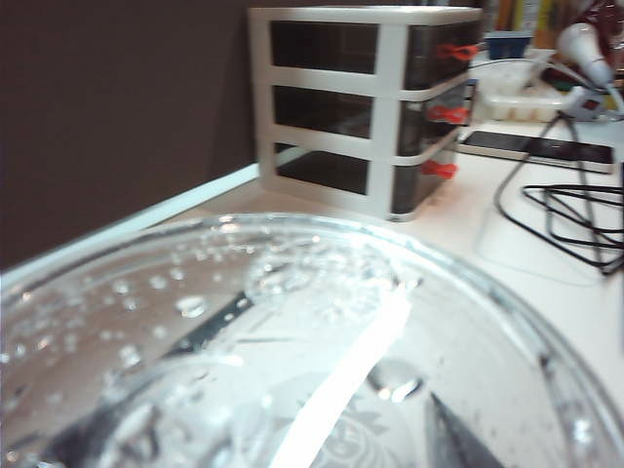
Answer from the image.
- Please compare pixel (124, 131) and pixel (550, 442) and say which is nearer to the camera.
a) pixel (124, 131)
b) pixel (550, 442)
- b)
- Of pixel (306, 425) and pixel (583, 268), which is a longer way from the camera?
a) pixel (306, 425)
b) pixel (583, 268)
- b)
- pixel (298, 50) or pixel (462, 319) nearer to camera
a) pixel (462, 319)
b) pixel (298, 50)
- a)
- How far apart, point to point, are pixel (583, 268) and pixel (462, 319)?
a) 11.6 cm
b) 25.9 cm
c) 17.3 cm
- a)
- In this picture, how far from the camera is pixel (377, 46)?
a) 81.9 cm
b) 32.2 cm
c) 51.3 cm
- b)
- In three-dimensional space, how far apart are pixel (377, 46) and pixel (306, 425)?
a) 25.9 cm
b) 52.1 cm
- a)
